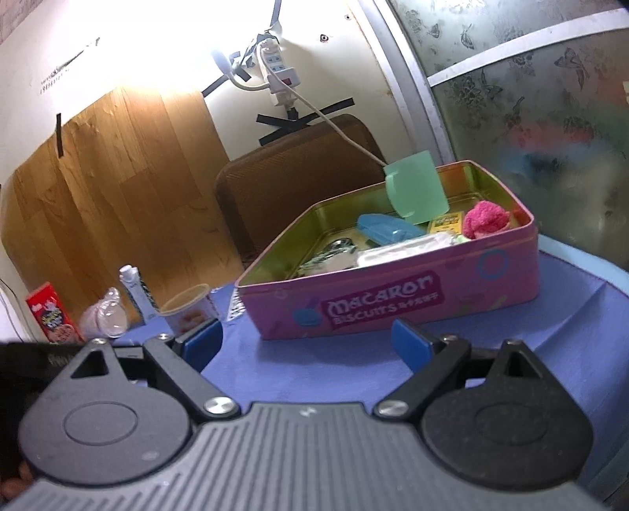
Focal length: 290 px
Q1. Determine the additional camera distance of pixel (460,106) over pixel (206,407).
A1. 392mm

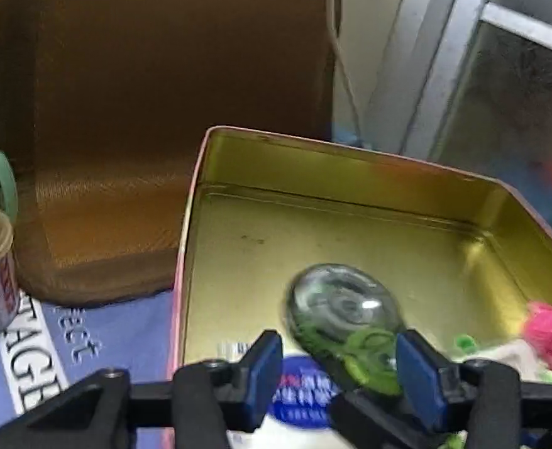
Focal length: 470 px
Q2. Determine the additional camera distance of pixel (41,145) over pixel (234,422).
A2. 263mm

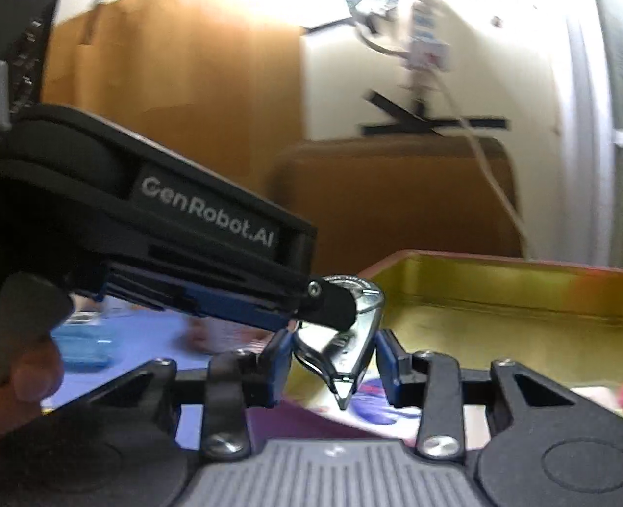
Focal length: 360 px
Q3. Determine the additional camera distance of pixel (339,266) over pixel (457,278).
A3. 96mm

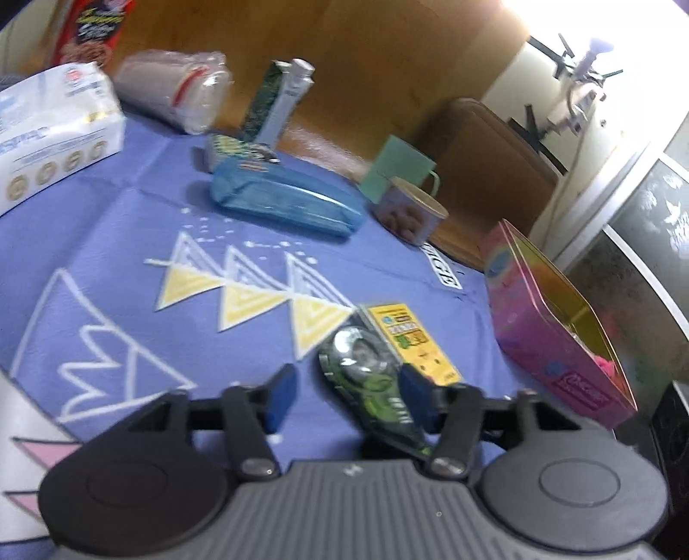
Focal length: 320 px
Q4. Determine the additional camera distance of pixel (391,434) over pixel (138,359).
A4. 25mm

